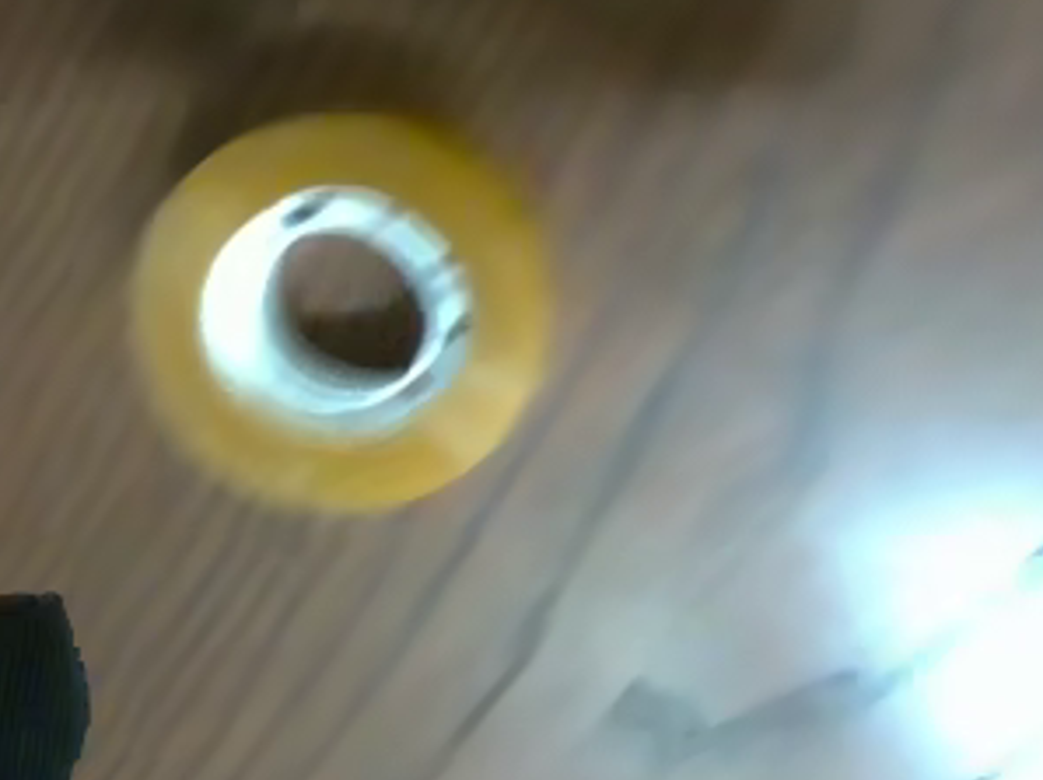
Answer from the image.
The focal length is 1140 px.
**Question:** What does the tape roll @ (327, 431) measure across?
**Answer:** 5.7 cm

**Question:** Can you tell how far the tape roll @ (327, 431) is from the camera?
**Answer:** 15.9 cm

